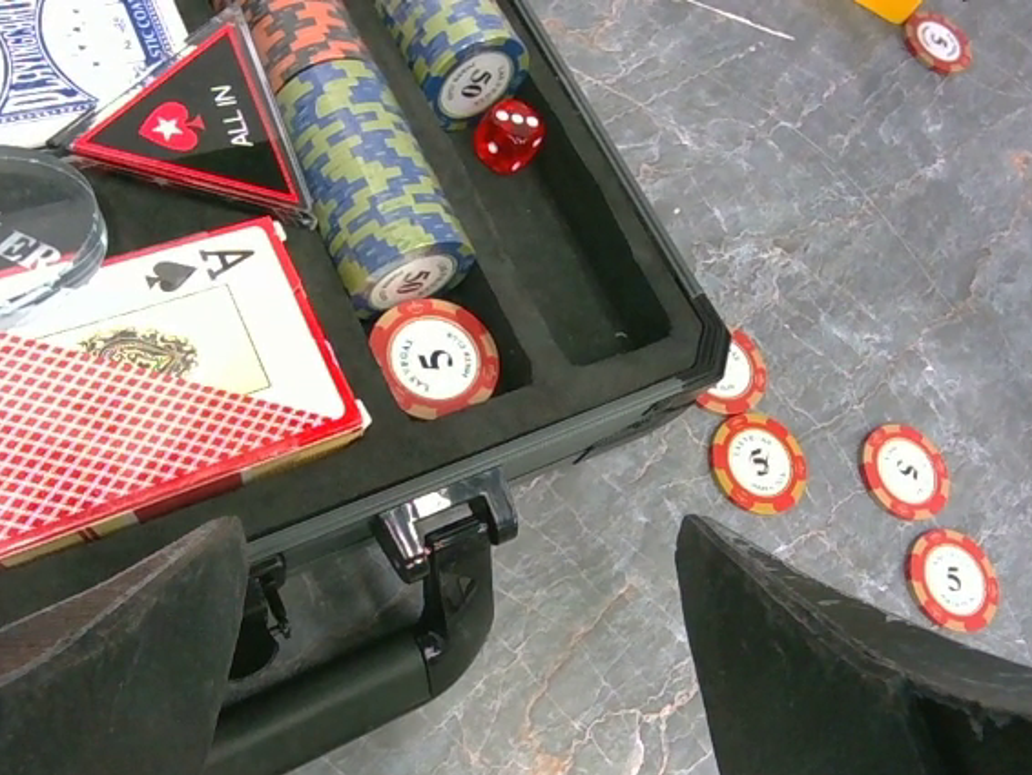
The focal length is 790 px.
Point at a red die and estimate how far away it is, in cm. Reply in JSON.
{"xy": [509, 132], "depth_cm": 26.3}
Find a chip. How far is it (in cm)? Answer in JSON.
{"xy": [950, 573], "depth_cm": 30.1}
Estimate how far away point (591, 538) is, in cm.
27.4
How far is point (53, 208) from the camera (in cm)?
19.3
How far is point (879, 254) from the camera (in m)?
0.35
